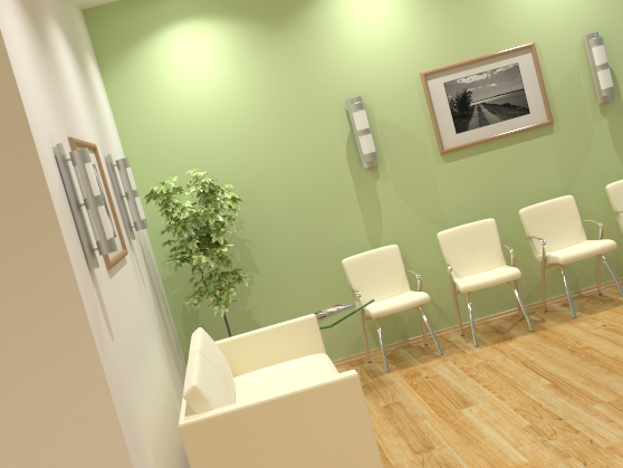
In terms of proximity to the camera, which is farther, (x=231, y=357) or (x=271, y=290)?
(x=271, y=290)

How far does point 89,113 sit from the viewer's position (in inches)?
250

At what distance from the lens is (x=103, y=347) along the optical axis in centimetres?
422

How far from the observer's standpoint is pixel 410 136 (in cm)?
828

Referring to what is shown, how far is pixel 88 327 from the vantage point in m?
4.05

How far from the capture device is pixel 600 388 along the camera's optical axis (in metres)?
5.83

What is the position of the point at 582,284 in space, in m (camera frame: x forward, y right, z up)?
(8.49, 2.32, -0.43)

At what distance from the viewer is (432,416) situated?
6177 millimetres

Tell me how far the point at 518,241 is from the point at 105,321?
4771 millimetres

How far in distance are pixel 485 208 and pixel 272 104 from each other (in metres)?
1.98

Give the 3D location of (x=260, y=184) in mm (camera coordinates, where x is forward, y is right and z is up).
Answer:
(8182, -419, 403)

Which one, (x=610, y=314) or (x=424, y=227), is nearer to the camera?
(x=610, y=314)

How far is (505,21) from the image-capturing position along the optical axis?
830 centimetres

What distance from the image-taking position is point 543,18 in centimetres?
833

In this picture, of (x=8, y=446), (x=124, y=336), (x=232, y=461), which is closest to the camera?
(x=8, y=446)

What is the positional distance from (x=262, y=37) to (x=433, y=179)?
1.83 metres

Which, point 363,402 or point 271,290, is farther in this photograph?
point 271,290

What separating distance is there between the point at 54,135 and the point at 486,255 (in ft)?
14.6

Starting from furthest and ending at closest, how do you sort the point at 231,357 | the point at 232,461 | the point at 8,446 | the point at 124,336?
the point at 231,357 → the point at 124,336 → the point at 232,461 → the point at 8,446

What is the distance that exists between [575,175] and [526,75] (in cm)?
95

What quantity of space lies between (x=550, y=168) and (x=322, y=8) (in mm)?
2336

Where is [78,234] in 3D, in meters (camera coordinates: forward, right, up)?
(4.45, -1.05, 0.00)

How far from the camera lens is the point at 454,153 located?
8.33 metres
